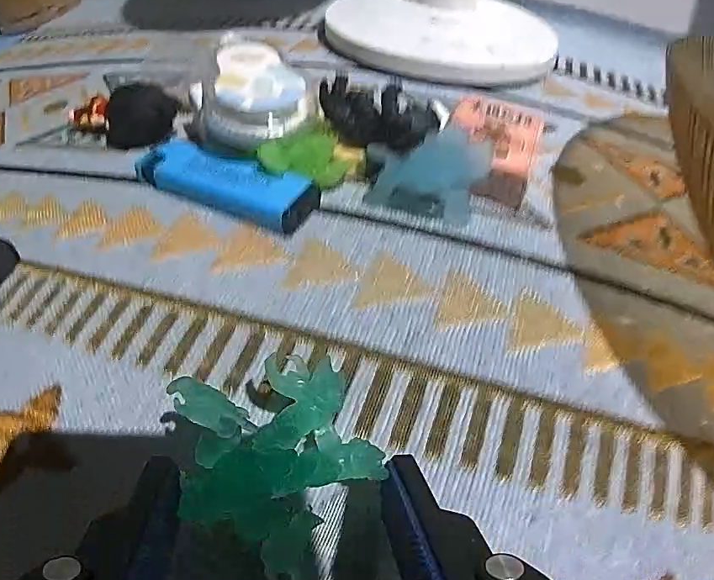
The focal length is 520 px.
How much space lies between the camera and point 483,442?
0.464ft

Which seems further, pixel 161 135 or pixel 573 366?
pixel 161 135

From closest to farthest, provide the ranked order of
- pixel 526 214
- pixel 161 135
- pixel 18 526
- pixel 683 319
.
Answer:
pixel 18 526
pixel 683 319
pixel 526 214
pixel 161 135

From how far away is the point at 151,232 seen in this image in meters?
0.195

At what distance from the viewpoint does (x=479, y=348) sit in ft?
0.535

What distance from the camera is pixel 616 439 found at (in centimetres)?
14.2

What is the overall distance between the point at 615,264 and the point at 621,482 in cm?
9.1

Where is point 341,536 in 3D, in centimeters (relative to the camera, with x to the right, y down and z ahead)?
(-0.2, 6.3, 12.2)

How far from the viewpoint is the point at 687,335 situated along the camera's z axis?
169mm

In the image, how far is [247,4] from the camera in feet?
1.238

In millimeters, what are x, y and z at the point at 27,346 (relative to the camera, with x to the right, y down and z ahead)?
(-117, 19, 157)

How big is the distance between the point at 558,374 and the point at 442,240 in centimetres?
6.7

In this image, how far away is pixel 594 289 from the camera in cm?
18.2

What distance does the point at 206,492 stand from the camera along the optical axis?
0.111 meters

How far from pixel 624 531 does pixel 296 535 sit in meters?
0.093

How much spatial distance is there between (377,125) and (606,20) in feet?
0.993

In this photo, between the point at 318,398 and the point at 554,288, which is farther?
the point at 554,288

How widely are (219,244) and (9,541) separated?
12.9 centimetres

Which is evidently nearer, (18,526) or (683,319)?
(18,526)

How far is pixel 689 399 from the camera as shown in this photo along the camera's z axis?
0.151 metres

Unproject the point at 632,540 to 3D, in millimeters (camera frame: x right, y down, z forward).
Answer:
(82, 68, 121)

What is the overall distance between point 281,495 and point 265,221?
109 millimetres

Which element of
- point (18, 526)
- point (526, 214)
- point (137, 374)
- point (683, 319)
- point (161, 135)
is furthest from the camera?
point (161, 135)
